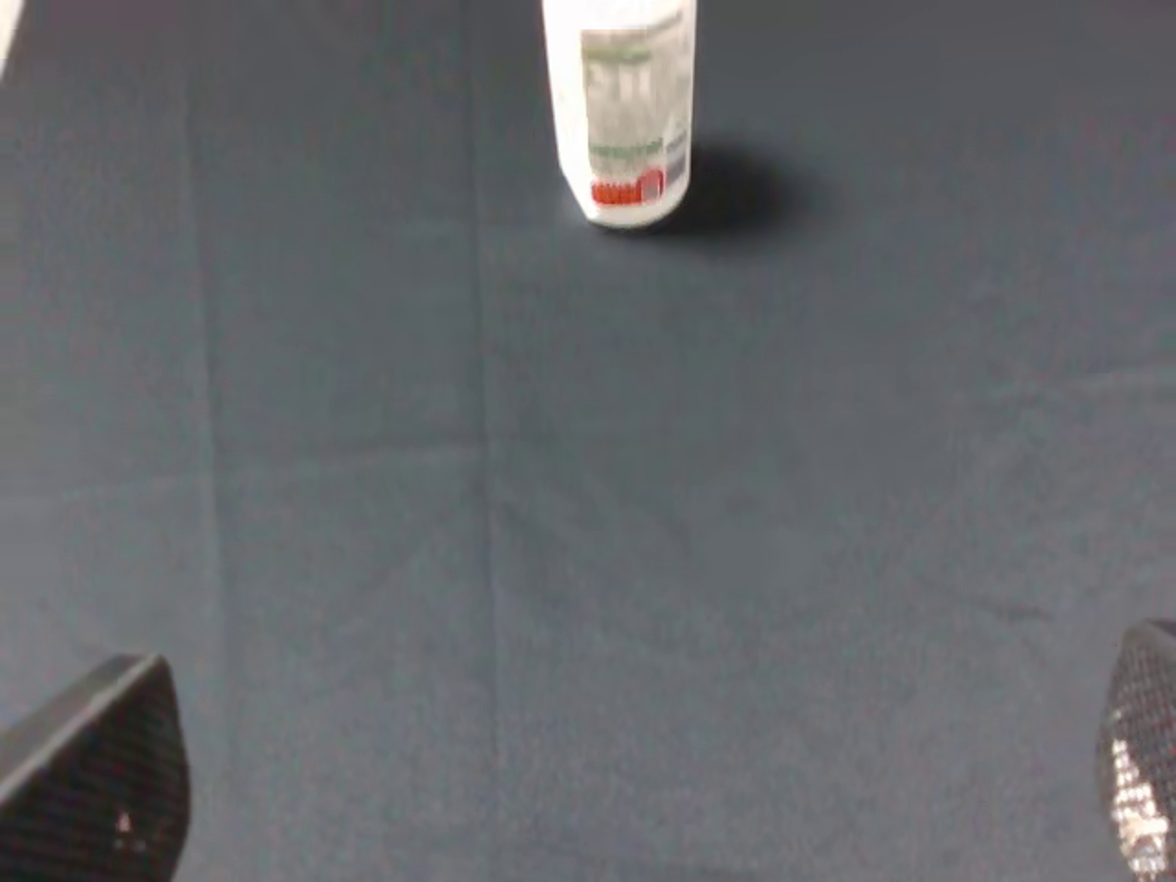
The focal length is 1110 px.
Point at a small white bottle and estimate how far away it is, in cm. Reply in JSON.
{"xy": [618, 54], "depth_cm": 39.5}
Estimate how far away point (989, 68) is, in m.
0.494
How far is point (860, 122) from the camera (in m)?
0.486
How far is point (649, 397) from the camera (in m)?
0.432
